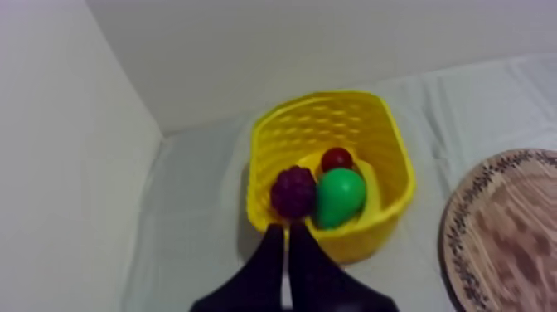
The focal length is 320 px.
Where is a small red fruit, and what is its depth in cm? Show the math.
Pixel: (337, 157)
Edges: (321, 160), (351, 157)
Apparent span = sqrt((351 - 321)^2 + (160 - 157)^2) = 30 px
Physical span: about 4.4 cm
Depth = focal length * physical span / apparent span = 320 * 4.4 / 30 = 46.9 cm
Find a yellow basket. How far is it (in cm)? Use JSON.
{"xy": [333, 118], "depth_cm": 47.9}
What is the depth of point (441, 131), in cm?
47.3
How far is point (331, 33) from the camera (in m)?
0.550
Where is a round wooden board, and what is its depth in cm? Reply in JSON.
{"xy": [497, 231], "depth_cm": 33.2}
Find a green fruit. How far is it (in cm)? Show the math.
Pixel: (341, 187)
Edges: (317, 198), (365, 198)
Apparent span = 365 - 317 = 48 px
Physical span: about 6.2 cm
Depth = focal length * physical span / apparent span = 320 * 6.2 / 48 = 41.3 cm
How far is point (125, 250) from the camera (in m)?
0.488
